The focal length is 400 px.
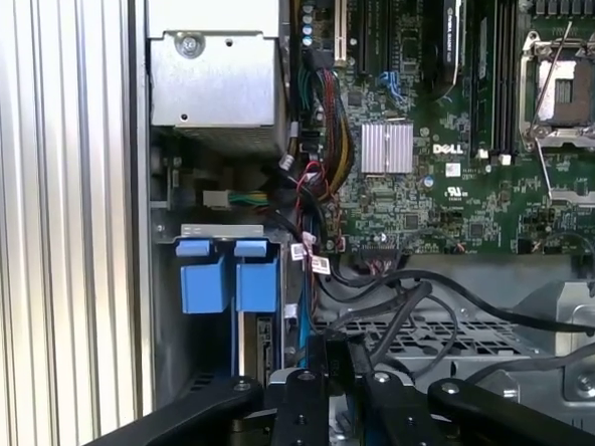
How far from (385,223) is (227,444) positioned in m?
0.269

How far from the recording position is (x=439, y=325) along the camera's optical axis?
0.342 m

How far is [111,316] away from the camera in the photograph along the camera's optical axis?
36.8cm

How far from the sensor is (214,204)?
25.9 centimetres

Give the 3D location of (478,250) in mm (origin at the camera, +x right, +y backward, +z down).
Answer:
(161, -350, 25)

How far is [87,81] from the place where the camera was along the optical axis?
36.0 cm

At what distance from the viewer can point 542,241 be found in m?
0.346

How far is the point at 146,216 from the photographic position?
7.86 inches

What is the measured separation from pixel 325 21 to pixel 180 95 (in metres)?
0.192

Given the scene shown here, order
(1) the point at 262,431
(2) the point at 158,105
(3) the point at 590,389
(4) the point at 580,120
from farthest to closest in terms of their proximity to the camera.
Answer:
(4) the point at 580,120 → (3) the point at 590,389 → (2) the point at 158,105 → (1) the point at 262,431

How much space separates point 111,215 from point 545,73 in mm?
403

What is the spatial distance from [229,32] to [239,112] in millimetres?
39

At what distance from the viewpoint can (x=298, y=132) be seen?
344 millimetres

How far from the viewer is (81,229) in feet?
1.196

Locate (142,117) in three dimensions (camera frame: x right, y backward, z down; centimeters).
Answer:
(-7.6, -19.6, -5.2)

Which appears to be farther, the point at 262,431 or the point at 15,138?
the point at 15,138

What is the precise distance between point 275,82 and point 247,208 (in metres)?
0.107

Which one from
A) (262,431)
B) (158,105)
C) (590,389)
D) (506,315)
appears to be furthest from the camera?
(506,315)

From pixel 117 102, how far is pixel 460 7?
0.292 metres

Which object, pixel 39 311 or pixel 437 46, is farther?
pixel 39 311

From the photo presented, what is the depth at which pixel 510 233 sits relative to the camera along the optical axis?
350mm

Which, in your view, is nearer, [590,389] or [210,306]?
[210,306]

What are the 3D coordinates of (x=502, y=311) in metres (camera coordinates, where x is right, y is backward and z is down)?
(0.166, -0.319, 0.072)
